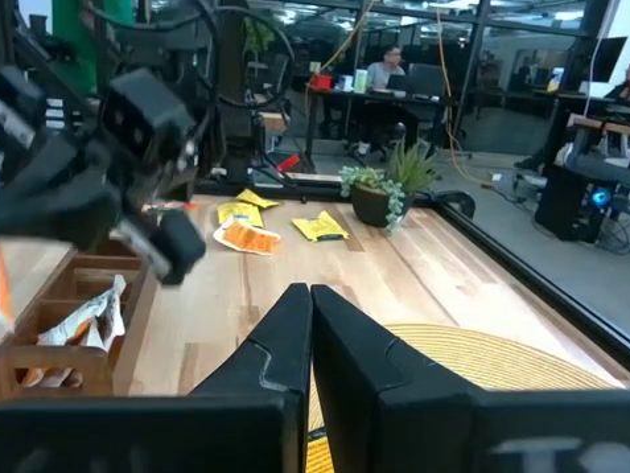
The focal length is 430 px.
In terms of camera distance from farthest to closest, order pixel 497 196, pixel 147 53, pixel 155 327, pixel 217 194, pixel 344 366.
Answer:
pixel 497 196 → pixel 217 194 → pixel 155 327 → pixel 147 53 → pixel 344 366

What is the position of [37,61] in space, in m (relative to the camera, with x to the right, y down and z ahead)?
(-0.429, -0.271, 0.623)

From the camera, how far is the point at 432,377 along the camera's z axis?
0.064 metres

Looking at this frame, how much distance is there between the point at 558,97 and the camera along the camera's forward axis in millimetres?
3834

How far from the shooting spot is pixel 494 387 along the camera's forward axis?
1.211ft

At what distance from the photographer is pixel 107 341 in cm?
27.3

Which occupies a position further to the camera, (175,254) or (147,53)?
(147,53)

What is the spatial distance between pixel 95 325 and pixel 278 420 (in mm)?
293

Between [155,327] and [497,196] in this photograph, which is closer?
[155,327]

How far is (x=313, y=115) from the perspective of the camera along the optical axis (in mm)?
4399

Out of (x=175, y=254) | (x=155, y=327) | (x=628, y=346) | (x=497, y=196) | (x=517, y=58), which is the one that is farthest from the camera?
(x=517, y=58)

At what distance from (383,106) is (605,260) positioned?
2446 millimetres

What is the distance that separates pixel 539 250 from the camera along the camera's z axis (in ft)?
9.923

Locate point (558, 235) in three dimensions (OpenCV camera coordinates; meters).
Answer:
(1.767, -0.005, 3.299)

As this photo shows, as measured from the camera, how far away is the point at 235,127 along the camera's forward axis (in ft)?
2.233

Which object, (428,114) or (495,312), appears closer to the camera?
(495,312)

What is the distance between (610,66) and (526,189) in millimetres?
1161

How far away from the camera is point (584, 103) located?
12.250 ft

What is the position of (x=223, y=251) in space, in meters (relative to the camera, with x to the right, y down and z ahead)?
(-0.116, 0.019, 0.535)

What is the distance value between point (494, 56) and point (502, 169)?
1.164m

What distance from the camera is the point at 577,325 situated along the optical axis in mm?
481

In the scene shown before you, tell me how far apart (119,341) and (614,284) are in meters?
3.041

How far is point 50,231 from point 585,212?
3538 mm
